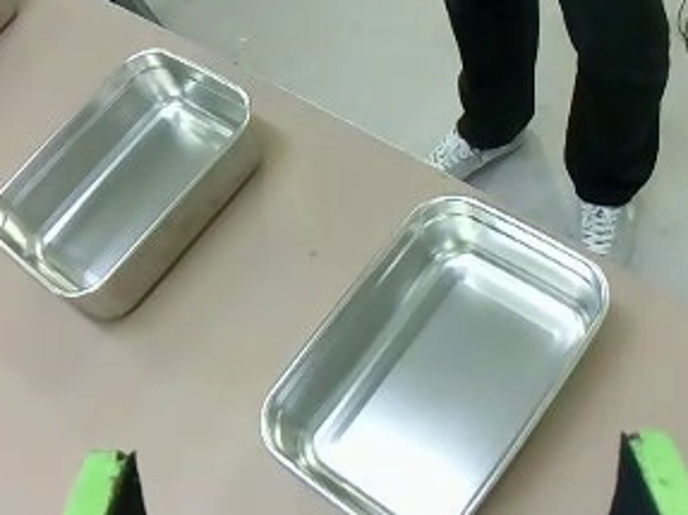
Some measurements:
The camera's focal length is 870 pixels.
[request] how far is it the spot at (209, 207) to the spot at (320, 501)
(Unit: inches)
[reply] 8.3
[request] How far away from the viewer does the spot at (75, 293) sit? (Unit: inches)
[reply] 20.9
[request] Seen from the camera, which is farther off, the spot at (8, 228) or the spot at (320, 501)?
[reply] spot at (8, 228)
